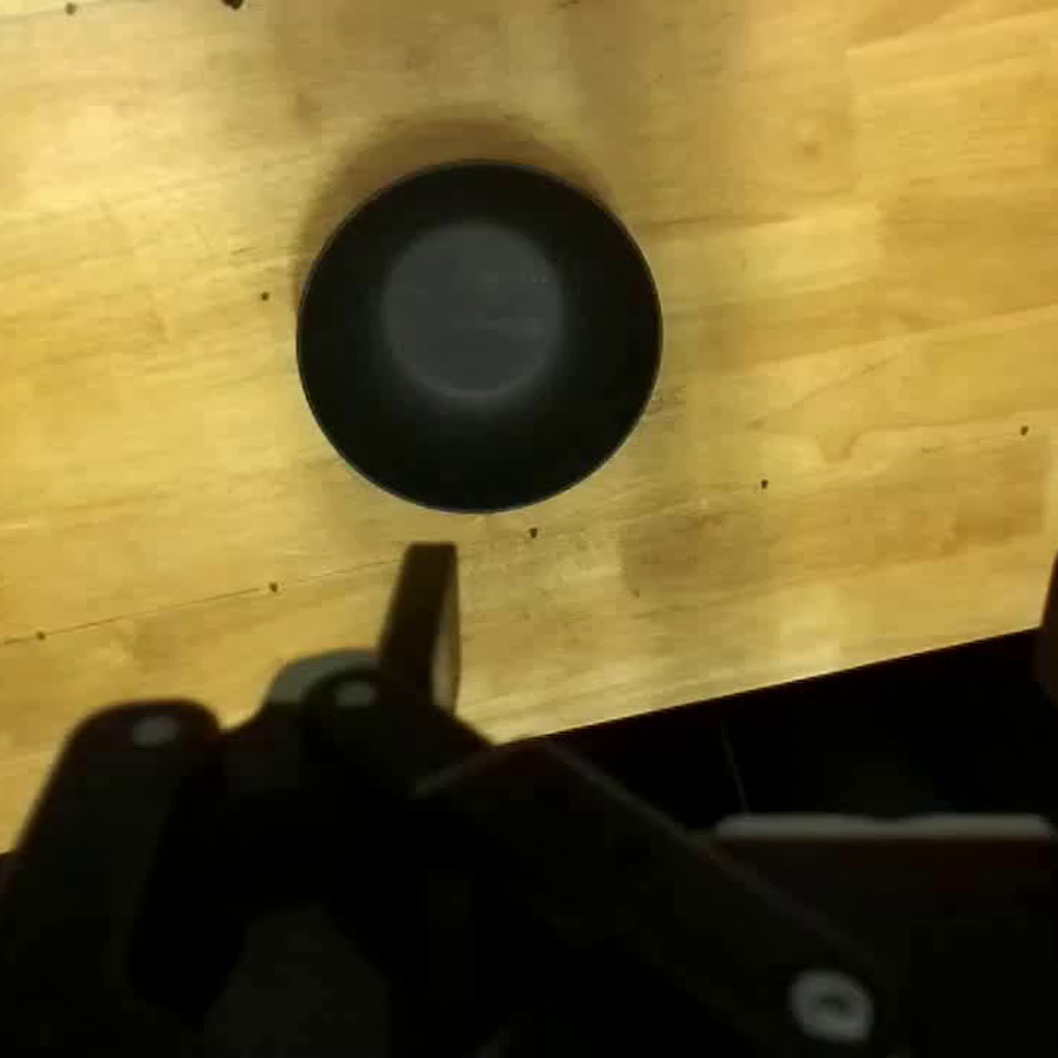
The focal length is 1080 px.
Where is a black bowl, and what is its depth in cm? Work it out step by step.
Pixel: (478, 340)
Edge pixels: (296, 337), (661, 337)
Size in the image = 661 - 296 = 365 px
Real size ≈ 17.0 cm
Depth = focal length × real size / size in the image = 1080 × 17.0 / 365 = 50.3 cm
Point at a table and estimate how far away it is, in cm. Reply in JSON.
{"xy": [939, 366], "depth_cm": 58.8}
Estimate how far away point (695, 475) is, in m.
0.60
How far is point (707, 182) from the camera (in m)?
0.53
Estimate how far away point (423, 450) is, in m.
0.54
